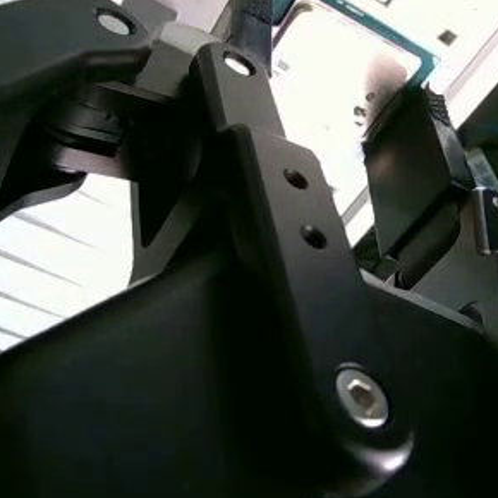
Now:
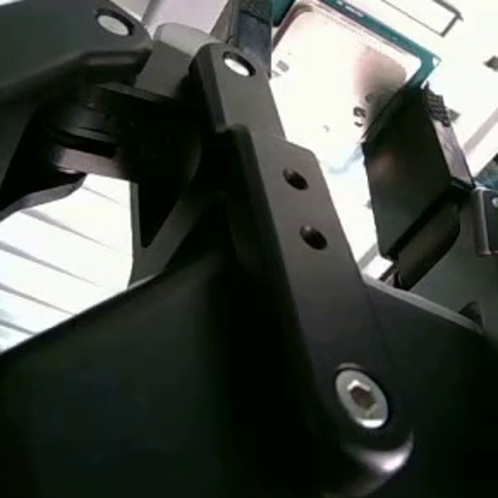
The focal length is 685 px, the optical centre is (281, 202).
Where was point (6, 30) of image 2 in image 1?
on the gripper
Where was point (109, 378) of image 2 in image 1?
on the gripper
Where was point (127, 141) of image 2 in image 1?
on the gripper
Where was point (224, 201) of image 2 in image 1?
on the gripper
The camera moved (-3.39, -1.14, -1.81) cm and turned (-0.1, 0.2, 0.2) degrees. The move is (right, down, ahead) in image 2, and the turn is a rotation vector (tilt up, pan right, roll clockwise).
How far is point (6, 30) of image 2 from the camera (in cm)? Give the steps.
Match in image 1: it moves with the camera, so can't triangulate
Depth by eye ≈ 9.4 cm
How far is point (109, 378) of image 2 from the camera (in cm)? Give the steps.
Match in image 1: it moves with the camera, so can't triangulate
Depth by eye ≈ 6.5 cm
